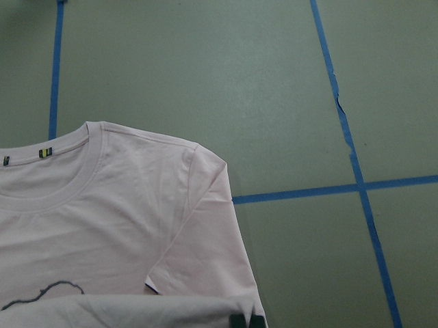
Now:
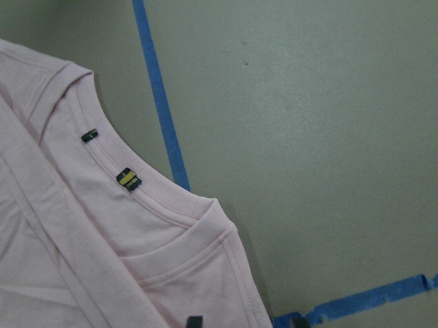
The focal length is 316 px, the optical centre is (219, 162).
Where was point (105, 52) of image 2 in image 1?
[31, 61]
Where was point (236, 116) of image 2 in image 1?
[92, 113]
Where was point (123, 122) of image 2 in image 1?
[30, 105]
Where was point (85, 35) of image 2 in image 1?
[22, 48]
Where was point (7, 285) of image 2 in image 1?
out of view
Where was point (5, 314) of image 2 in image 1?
out of view
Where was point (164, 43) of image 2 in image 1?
[66, 63]
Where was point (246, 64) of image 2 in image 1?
[108, 85]
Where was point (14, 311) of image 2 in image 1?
out of view
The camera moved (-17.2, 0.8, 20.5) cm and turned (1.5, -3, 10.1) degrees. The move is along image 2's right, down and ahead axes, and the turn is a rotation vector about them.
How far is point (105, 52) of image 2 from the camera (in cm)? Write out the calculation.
In image 1: (31, 61)
Lens distortion: small
With the camera's turn undone = (31, 61) rotated by (-1.5, 3, -10.1) degrees = (40, 105)
Shift in x = 40 - 105 = -65 px
Pixels from centre = 40 - 219 = -179 px
Depth = (focal length * move right - pixels from centre * move ahead) / shift = (316 * (-17.2) - (-179) * 20.5) / (-65) = (-5435.2 - (-3669.5)) / (-65) = -1765.7 / (-65) = 27.2 cm
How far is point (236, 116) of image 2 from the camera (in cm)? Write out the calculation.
In image 1: (92, 113)
Lens distortion: small
With the camera's turn undone = (92, 113) rotated by (-1.5, 3, -10.1) degrees = (105, 143)
Shift in x = 105 - 236 = -131 px
Pixels from centre = 105 - 219 = -114 px
Depth = (focal length * move right - pixels from centre * move ahead) / shift = (316 * (-17.2) - (-114) * 20.5) / (-131) = (-5435.2 - (-2337)) / (-131) = -3098.2 / (-131) = 23.7 cm
